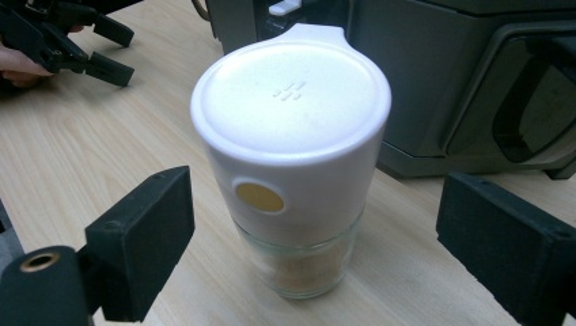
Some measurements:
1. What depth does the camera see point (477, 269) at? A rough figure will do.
8 cm
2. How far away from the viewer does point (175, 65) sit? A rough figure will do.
35 cm
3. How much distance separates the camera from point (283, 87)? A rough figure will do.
10 cm
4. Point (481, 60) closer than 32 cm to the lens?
yes
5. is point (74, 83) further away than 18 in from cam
no
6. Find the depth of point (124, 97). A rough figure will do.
31 cm
